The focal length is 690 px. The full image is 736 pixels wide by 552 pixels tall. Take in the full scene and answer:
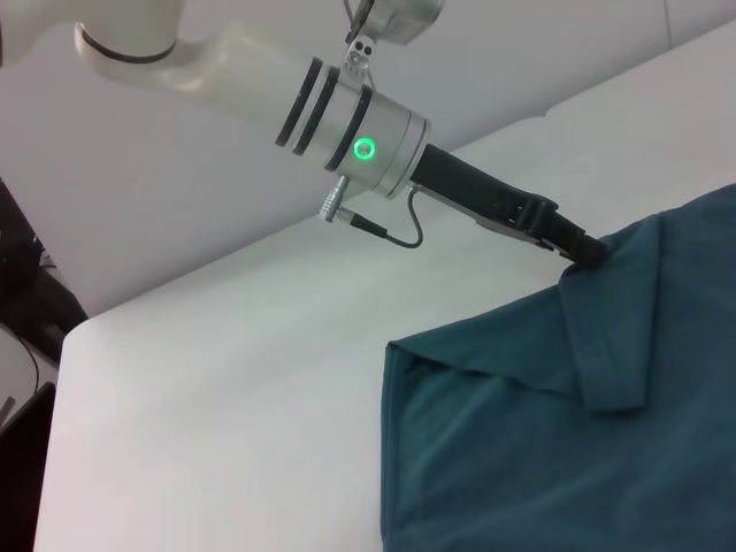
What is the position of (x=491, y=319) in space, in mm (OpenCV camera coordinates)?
(80, 28, 476)

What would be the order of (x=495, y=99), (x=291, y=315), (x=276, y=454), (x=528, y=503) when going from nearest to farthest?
1. (x=528, y=503)
2. (x=276, y=454)
3. (x=291, y=315)
4. (x=495, y=99)

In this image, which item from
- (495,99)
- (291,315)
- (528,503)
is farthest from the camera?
(495,99)

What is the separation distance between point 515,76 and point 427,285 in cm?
38.8

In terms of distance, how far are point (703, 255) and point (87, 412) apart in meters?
0.486

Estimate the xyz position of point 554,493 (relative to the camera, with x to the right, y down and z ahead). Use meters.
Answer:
(0.088, 0.105, 0.342)

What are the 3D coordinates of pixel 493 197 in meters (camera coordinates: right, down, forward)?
(0.079, -0.055, 0.465)

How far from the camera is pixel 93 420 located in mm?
567

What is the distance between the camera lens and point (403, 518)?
0.359m

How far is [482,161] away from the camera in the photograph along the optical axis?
0.779 meters

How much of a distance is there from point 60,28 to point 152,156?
0.472ft

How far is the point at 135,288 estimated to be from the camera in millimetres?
778

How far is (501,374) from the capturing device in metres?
0.429

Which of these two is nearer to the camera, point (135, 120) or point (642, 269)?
point (642, 269)

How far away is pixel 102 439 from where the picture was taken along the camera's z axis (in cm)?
53.6

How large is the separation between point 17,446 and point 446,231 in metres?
0.433

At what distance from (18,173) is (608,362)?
0.584 meters

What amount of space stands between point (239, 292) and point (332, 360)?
199 millimetres

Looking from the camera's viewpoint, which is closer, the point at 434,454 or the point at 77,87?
the point at 434,454

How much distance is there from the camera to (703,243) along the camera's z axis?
478 mm

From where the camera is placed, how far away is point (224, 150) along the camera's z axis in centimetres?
75.0

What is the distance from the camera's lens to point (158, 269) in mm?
779
